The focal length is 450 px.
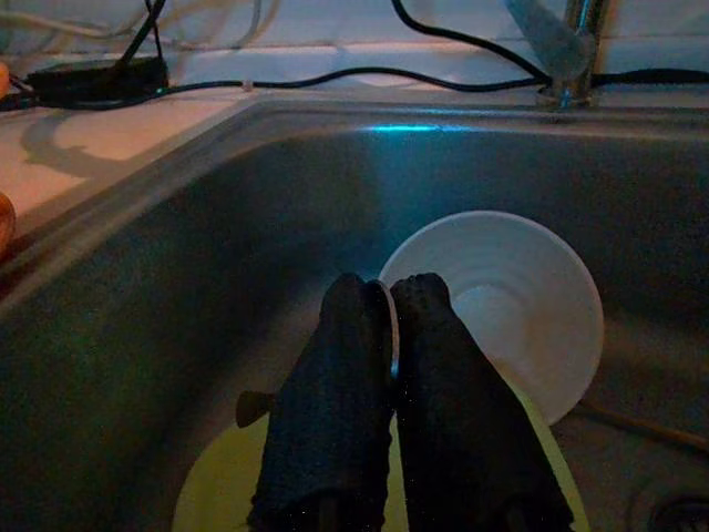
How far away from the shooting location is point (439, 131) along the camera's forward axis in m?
0.350

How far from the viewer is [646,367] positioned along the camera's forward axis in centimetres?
34.9

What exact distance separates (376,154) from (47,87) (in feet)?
1.250

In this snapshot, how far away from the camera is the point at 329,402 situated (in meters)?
0.062

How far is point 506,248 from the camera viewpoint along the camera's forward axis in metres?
0.336

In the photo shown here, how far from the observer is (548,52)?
30.0cm

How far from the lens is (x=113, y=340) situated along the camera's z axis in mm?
235

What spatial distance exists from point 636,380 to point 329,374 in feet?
1.200

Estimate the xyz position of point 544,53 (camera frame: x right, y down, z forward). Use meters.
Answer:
(0.132, -0.144, 0.303)

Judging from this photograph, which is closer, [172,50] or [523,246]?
[523,246]

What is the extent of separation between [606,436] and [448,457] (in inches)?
12.67

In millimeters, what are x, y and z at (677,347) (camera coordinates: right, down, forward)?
(259, 70, 349)

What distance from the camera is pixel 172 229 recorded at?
277mm

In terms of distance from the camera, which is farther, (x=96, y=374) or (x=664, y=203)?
(x=664, y=203)

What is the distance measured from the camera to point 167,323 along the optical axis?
0.272 m

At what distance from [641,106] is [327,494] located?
1.245 feet

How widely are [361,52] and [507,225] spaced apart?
22.2cm

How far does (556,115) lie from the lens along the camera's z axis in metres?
0.336

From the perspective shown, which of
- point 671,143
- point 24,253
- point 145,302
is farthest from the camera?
point 671,143

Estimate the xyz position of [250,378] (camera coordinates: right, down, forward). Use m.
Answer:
(-0.083, 0.094, 0.349)

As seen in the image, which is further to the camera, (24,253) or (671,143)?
(671,143)

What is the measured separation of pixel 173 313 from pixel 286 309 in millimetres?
130

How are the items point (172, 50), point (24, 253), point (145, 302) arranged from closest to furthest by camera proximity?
1. point (24, 253)
2. point (145, 302)
3. point (172, 50)
